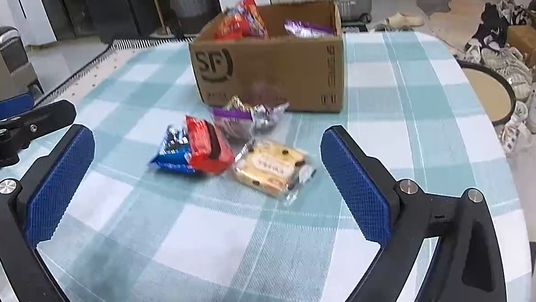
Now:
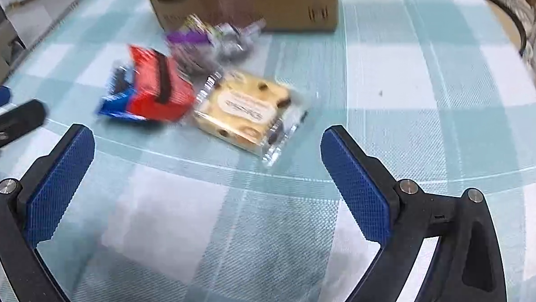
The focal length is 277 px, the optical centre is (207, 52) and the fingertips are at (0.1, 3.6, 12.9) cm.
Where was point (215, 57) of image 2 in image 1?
[251, 129]
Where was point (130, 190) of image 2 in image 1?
[178, 222]
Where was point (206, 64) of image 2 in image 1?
[244, 134]
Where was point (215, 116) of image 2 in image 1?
[249, 171]
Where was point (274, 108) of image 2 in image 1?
[292, 166]
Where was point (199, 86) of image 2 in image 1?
[236, 149]
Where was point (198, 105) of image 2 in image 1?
[236, 163]
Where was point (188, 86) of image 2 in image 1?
[229, 149]
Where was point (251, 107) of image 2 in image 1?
[276, 165]
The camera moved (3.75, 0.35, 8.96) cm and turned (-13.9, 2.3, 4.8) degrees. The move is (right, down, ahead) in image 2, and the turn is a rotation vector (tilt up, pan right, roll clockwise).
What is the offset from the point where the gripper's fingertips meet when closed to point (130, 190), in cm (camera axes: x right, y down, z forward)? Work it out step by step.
Match in image 1: (178, 222)
Lens distortion: too large to triangulate
Depth ≈ 21.2 cm
Right of the camera ≈ -6.6 cm
Down from the camera ≈ 12.0 cm
From the fingertips = (right, down, depth) − fingertips = (-6.6, 12.0, 21.2) − (0.1, 3.6, 12.9) = (-6.7, 8.4, 8.3) cm
Between the fingers? no
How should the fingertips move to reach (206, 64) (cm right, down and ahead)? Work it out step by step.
Match in image 1: (244, 134)
Lens distortion: too large to triangulate
Depth ≈ 26.1 cm
Right of the camera = (x − centre x) × depth ÷ focal length = (206 − 207) × 26.1 ÷ 277 = -0.1 cm
Down from the camera = (y − centre y) × depth ÷ focal length = (64 − 52) × 26.1 ÷ 277 = 1.1 cm
From the fingertips = (right, down, depth) − fingertips = (-0.1, 1.1, 26.1) − (0.1, 3.6, 12.9) = (-0.2, -2.5, 13.2) cm
Between the fingers? no
